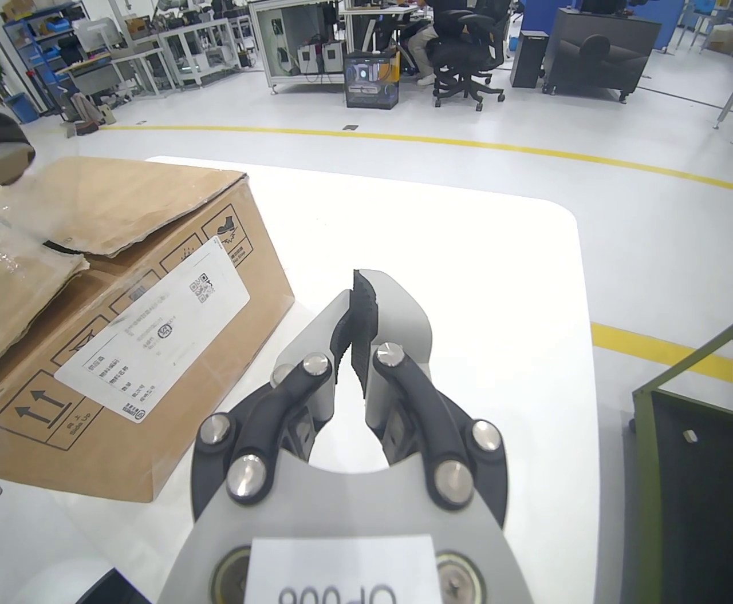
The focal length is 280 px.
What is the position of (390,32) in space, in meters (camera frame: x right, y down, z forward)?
(0.322, -2.446, 2.470)

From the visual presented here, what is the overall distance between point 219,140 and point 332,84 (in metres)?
1.628

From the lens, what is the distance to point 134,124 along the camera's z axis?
10.211ft

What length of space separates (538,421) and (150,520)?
0.336 meters

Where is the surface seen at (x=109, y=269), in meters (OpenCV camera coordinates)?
(-0.150, -0.013, 0.161)

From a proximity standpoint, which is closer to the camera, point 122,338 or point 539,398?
point 122,338

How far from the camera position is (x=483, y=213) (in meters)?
0.416

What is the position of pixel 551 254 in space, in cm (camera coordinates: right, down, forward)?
(25.4, -4.7, 34.9)

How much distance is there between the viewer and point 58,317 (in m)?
0.140

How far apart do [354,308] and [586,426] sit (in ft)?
0.805

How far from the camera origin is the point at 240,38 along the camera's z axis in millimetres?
4297

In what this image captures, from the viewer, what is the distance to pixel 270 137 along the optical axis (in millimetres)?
2331

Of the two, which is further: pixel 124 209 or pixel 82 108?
pixel 82 108

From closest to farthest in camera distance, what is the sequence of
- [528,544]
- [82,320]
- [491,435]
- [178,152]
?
[491,435] < [82,320] < [528,544] < [178,152]

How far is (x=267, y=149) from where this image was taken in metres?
2.174

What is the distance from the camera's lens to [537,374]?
0.252 metres

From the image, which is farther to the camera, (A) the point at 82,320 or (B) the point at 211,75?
(B) the point at 211,75

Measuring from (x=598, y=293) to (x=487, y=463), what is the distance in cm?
132.0

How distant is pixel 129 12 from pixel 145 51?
889 millimetres

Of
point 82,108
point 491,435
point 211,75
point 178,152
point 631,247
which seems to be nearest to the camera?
point 491,435

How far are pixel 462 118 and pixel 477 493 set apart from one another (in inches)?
110.07

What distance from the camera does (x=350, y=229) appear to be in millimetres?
428

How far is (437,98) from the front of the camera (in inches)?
95.45
